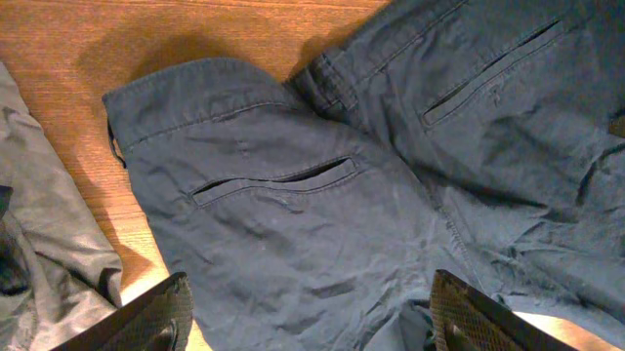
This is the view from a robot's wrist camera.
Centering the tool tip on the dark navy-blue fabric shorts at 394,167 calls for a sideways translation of 59 mm right.
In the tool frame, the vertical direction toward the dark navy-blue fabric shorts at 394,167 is down.
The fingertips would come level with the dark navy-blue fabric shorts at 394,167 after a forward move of 143 mm.
